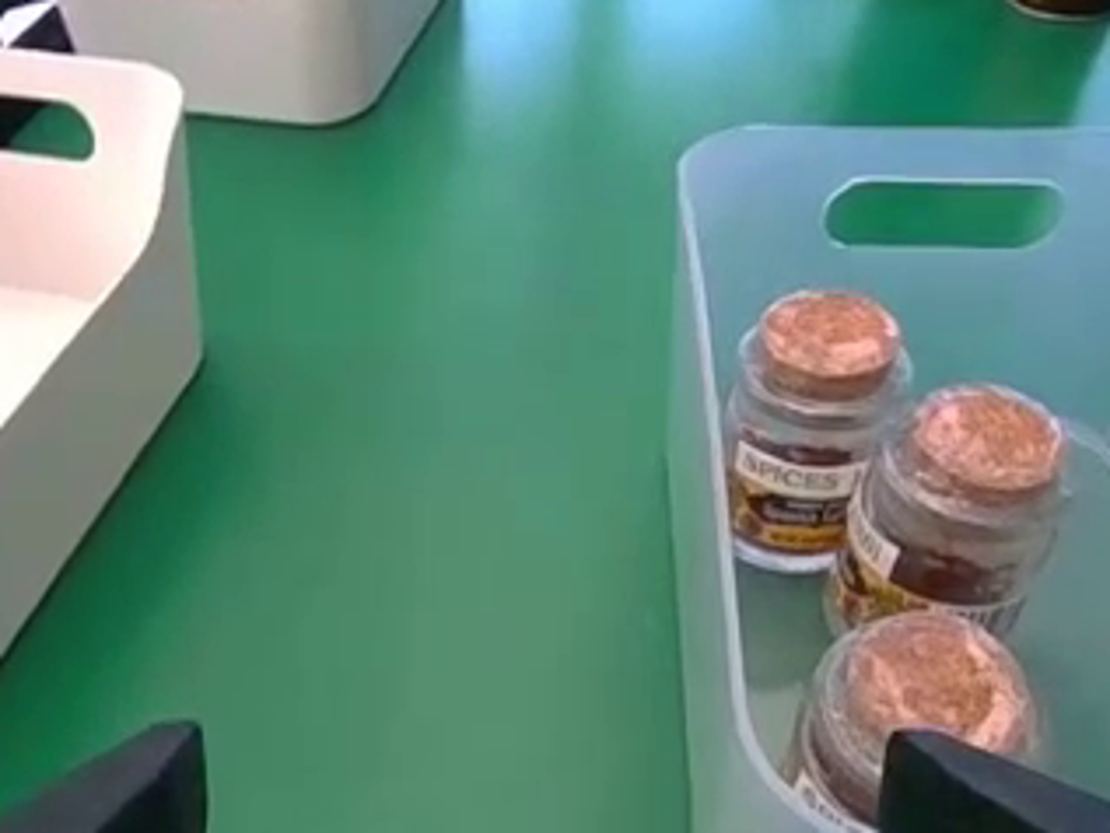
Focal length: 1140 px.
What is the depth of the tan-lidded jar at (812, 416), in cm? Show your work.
Real size ≈ 6.4 cm
Opposite edges: (782, 568), (838, 290)
Apparent size = sqrt((838 - 782)^2 + (568 - 290)^2) = 284 px
Distance = focal length * real size / apparent size = 1140 * 6.4 / 284 = 25.7 cm
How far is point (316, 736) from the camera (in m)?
0.26
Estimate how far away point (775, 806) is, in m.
0.16
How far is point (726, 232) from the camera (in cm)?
27.9
